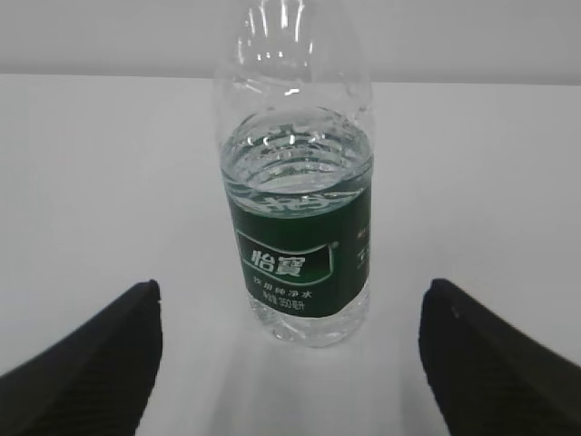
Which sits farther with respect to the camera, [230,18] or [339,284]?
[230,18]

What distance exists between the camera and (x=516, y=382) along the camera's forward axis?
0.075m

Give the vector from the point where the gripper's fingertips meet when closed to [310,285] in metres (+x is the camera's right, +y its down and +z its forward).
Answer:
(0.009, 0.008, 0.055)

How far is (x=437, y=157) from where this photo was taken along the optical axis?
327mm

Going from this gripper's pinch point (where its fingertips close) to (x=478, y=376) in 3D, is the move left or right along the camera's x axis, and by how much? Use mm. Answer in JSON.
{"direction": "right", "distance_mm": 38}

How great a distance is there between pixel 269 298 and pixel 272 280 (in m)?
0.014

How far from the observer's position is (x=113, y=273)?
0.253m

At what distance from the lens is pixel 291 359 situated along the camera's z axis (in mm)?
206

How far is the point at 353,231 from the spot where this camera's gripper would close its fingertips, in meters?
0.058

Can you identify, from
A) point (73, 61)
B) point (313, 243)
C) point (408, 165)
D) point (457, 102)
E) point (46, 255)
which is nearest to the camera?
point (313, 243)

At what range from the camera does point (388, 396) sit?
189mm

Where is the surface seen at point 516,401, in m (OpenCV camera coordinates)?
(0.037, 0.033, 0.075)

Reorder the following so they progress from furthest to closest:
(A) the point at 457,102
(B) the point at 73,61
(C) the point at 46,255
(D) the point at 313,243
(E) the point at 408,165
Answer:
(B) the point at 73,61
(A) the point at 457,102
(E) the point at 408,165
(C) the point at 46,255
(D) the point at 313,243

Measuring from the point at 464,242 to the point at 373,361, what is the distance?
3.80 inches

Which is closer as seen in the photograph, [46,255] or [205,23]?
[46,255]

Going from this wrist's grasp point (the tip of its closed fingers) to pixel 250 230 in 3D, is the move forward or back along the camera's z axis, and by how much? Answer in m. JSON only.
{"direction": "forward", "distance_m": 0.048}

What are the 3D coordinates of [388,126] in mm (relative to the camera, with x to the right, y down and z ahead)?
(79, -61, 366)

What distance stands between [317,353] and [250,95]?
27.9 centimetres

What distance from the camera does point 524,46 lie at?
40.6cm

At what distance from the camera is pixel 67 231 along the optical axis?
0.930 feet

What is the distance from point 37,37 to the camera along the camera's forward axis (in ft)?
1.550

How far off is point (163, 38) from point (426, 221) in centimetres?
32.8

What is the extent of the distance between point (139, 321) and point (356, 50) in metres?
0.382

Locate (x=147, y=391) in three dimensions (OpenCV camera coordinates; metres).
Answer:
(-0.035, 0.046, 0.109)

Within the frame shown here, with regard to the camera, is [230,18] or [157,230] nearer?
[157,230]

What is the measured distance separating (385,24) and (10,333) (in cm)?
37.1

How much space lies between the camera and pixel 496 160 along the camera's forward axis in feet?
1.047
